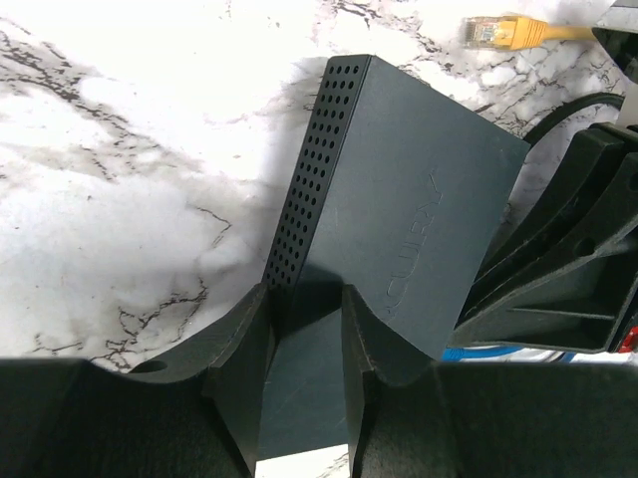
How far back from the lens is the point at (x=500, y=138), in mm? Roughly is fine. 163 millimetres, roughly.
So how far away from us is the point at (x=237, y=192) in this picture, in mm? Roughly is fine. Roughly 141 millimetres from the viewpoint.
Please verify whether the lens is less than 300 millimetres from the point at (x=141, y=276). Write 1 for yes and 0 for no. 1
